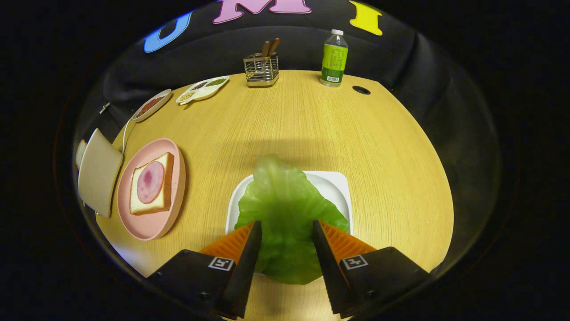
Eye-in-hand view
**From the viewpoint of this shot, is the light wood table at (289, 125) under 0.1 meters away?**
no

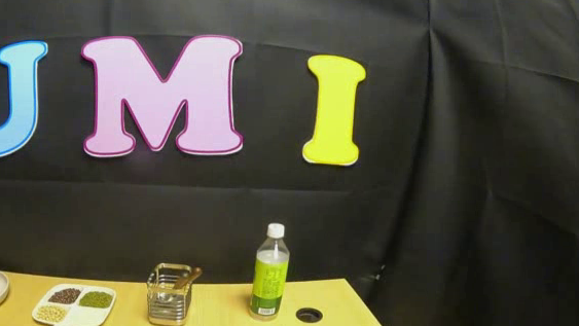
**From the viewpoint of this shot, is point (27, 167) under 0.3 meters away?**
no

